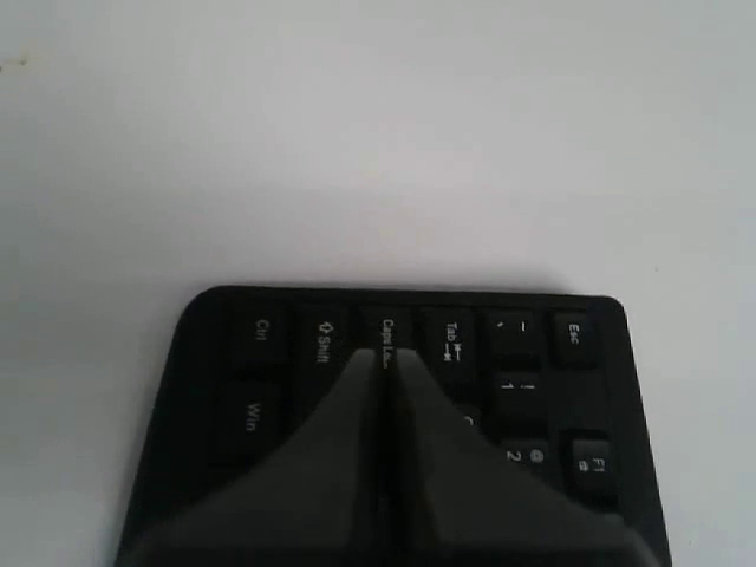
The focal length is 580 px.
<question>Is the keyboard at [534, 369] left or right of the robot hand?</question>
<answer>Right</answer>
<question>How far is the keyboard at [534, 369] from where the picture was taken?</question>
<answer>Around 0.173 metres</answer>
